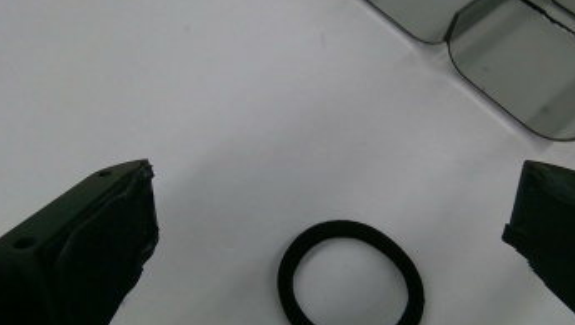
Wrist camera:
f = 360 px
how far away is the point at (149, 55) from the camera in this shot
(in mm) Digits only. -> 170
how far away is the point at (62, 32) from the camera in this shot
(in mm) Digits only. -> 181
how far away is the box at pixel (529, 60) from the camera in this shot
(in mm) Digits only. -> 116
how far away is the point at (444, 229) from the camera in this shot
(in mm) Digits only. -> 125
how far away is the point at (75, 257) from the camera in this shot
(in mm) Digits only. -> 64
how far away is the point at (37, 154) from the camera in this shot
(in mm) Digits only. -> 155
